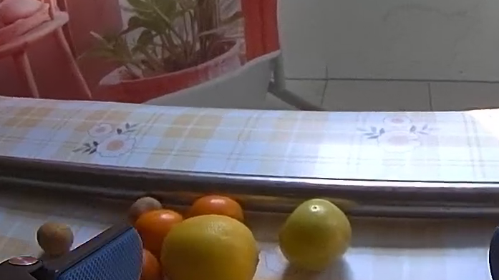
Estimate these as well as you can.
So if the large lemon at (x=207, y=252) were to go to where the green-yellow fruit at (x=314, y=236) is, what's that move in the camera's left/right, up/down and forward/back? Use cm.
right 6.4, then up 0.6, then forward 2.1

Is the 10 centimeters finger gap wide enough to fit the green-yellow fruit at (x=314, y=236)? Return a boolean.
true

